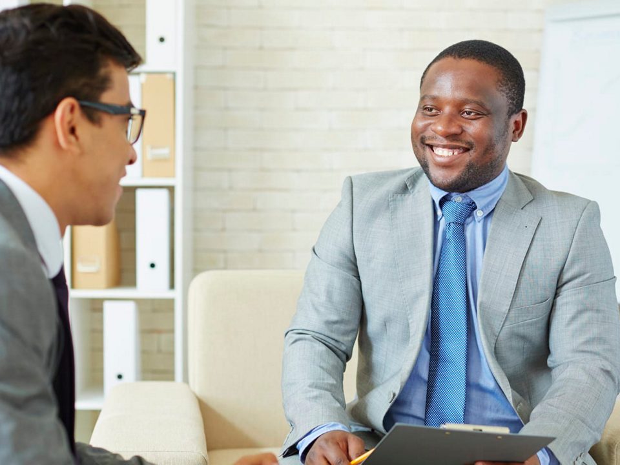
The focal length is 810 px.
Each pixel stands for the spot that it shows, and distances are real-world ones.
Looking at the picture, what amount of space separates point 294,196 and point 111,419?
162 cm

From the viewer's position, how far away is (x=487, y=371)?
164cm

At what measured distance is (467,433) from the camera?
1.21 meters

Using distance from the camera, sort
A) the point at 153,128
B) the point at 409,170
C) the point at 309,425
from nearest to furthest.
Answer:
the point at 309,425, the point at 409,170, the point at 153,128

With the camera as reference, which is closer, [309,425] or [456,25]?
[309,425]

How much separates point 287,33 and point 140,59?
2.13 m

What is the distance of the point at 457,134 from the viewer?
5.50 feet

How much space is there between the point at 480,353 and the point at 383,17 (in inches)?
75.4

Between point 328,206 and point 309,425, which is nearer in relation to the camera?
point 309,425

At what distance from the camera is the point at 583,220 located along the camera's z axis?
66.0 inches

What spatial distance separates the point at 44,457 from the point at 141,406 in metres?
1.10

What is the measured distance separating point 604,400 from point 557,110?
66.9 inches

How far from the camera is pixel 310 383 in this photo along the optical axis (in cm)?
167

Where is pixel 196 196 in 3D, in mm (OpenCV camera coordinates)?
(-451, -145, 3254)

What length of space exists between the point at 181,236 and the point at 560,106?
58.6 inches

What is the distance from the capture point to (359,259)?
1.76m

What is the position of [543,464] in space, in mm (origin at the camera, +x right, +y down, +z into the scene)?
(423, 421, 1455)

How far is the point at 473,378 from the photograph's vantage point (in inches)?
65.2

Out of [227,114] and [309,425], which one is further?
[227,114]

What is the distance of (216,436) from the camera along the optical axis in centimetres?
212

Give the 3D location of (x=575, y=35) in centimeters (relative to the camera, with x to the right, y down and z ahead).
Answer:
(100, -74, 301)

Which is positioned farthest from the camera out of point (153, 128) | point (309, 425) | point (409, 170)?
point (153, 128)

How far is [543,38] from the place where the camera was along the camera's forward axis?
311 centimetres
